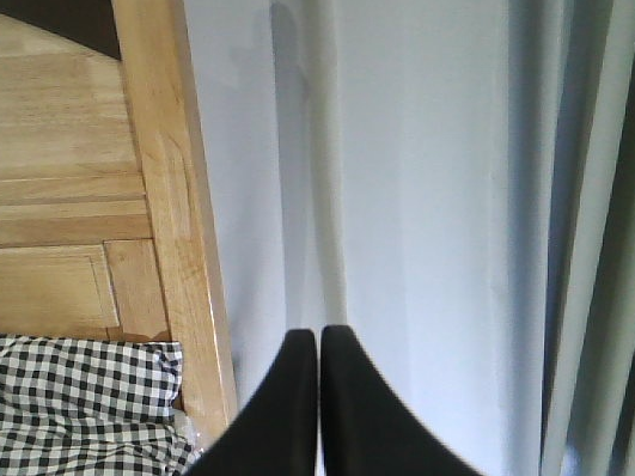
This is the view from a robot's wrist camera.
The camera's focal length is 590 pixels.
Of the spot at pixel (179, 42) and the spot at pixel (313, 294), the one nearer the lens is the spot at pixel (179, 42).
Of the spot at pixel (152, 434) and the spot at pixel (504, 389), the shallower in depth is the spot at pixel (152, 434).
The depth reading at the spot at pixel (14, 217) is 0.71 m.
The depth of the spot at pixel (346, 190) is 0.74 m.
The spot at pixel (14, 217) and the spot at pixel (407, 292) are 0.51 m apart.
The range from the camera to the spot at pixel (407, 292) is 0.84 m.
